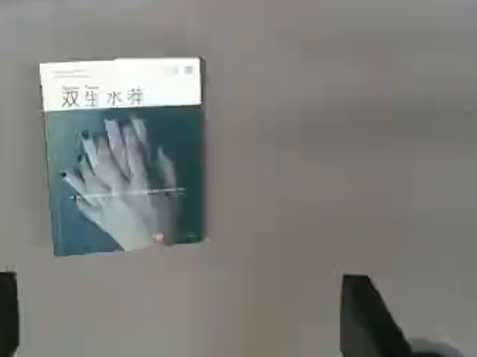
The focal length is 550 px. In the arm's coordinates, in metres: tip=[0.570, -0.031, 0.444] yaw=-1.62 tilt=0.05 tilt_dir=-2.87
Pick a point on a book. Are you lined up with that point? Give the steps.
Book: at (126, 156)
Going straight down, the gripper lands at: (205, 80)
Error right in the picture ≈ -0.084 m
Error up in the picture ≈ -0.078 m
Picture right, in the arm's axes = (cos(yaw), sin(yaw)) = (cos(-1.62), sin(-1.62)) = (-0.049, -0.999)
Picture up, in the arm's axes = (-sin(yaw), cos(yaw)) = (0.999, -0.049)
Move = error right * picture right + error up * picture up = -0.084 * (-0.049, -0.999) + (-0.078) * (0.999, -0.049) = (-0.074, 0.088) m
New position = tip + move = (0.570, -0.031) + (-0.074, 0.088) = (0.496, 0.057) m
Distance to move = sqrt((-0.074)^2 + 0.088^2) = 0.115 m
Lined up (within 0.02 m)? 0.115 >= 0.02, so no
